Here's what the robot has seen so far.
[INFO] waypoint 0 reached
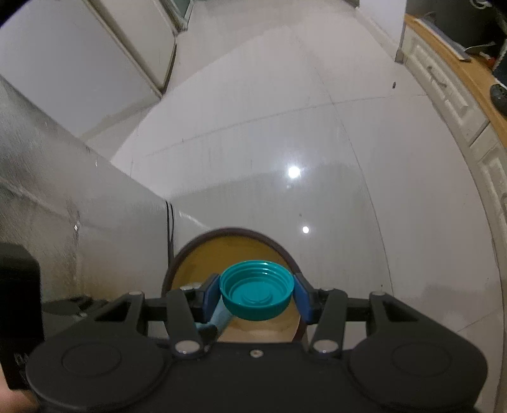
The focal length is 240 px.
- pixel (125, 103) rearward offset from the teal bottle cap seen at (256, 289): 29 inches
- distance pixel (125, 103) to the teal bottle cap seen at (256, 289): 45 inches
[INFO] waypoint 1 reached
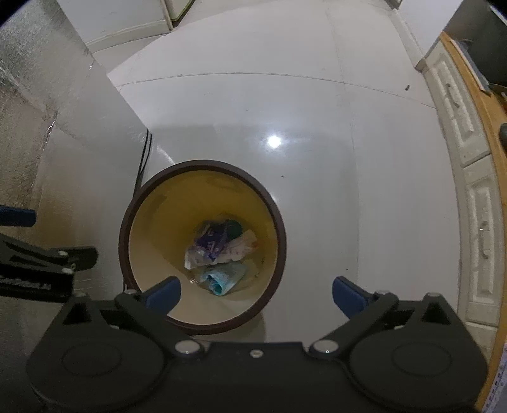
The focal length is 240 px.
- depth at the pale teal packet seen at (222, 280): 20 inches
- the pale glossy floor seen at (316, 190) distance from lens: 24 inches
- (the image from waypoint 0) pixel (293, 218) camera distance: 25 inches
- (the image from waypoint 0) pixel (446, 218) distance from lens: 21 inches
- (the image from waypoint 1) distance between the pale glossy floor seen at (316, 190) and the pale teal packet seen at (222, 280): 13 inches
